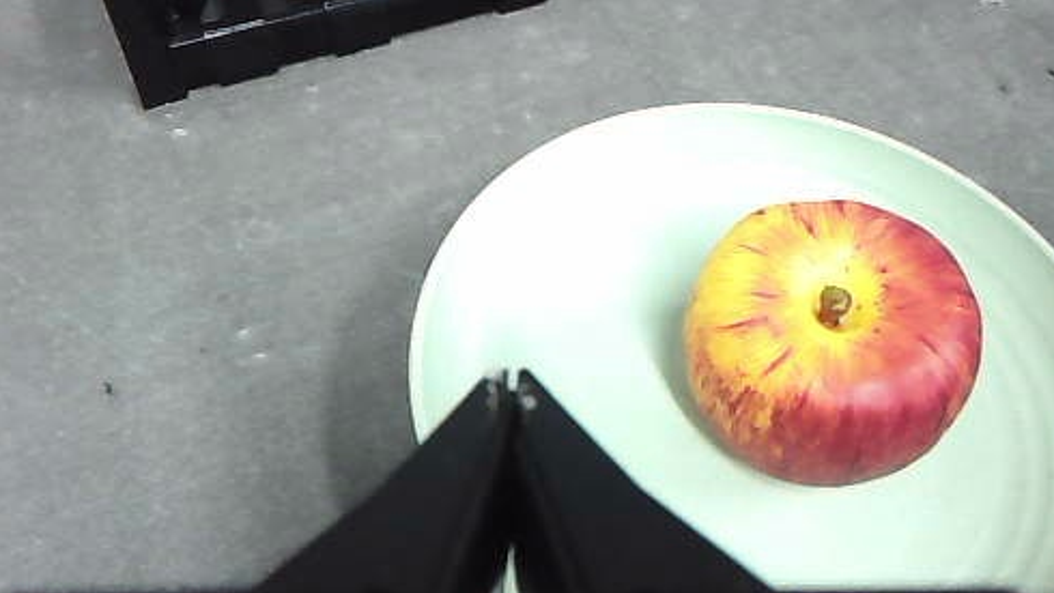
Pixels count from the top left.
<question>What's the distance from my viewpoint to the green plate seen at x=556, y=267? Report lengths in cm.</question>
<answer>31.5 centimeters</answer>
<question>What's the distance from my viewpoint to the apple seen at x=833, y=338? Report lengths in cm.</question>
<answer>24.5 centimeters</answer>
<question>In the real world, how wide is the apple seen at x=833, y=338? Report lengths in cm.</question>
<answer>7.3 centimeters</answer>
